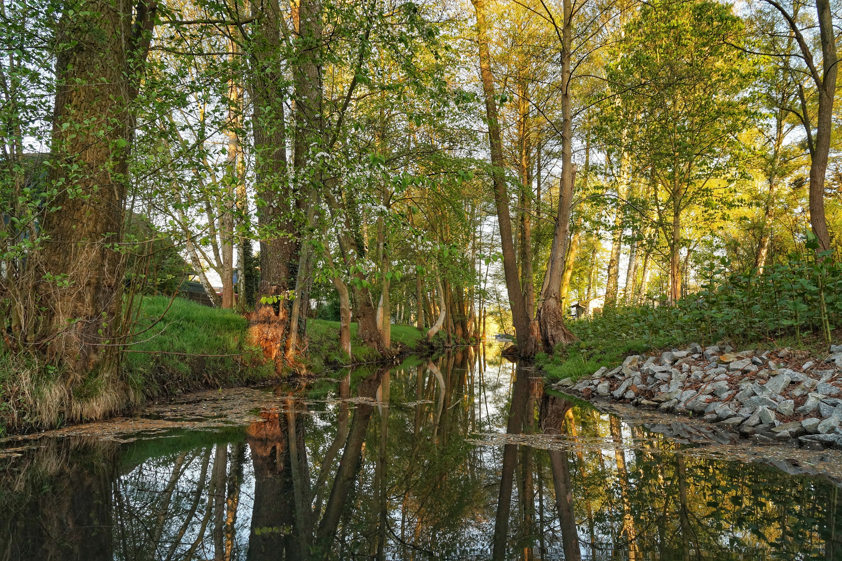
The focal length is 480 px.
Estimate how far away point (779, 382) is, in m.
5.230
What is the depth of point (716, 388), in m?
5.871
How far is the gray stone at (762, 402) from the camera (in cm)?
507.0
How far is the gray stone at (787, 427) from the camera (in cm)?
452.7
